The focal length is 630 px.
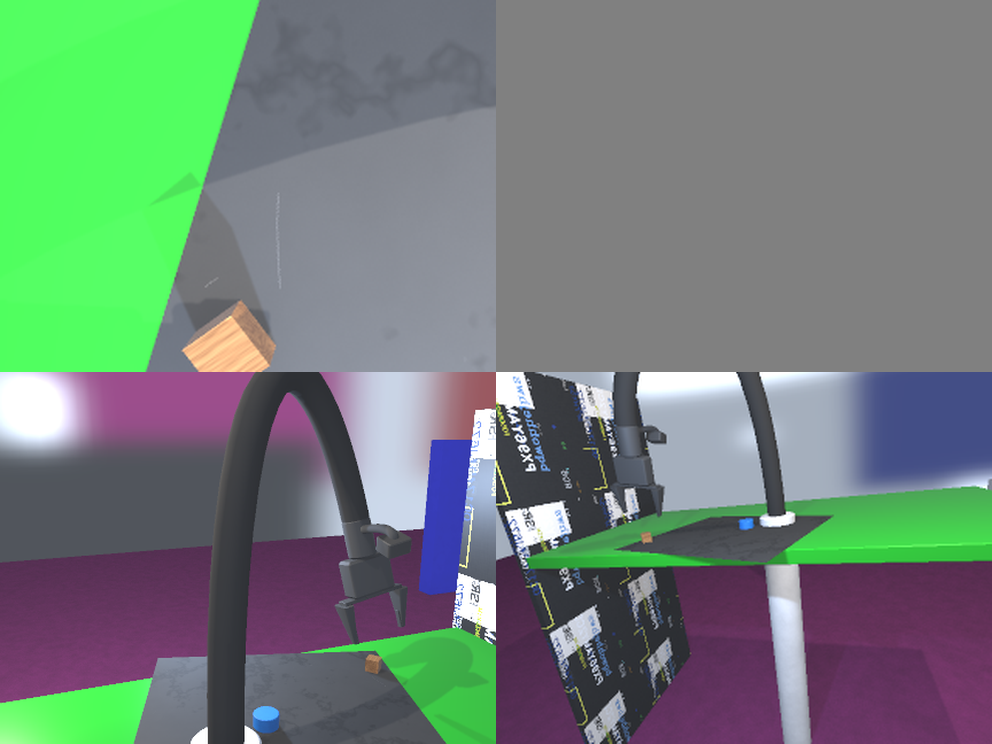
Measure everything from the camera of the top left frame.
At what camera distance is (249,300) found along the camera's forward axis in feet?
0.766

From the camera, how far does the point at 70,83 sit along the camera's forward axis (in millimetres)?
237

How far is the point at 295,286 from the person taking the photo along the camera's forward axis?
0.231m

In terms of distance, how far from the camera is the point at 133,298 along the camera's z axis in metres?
0.240

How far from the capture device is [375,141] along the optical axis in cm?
22.4

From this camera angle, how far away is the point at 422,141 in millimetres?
221
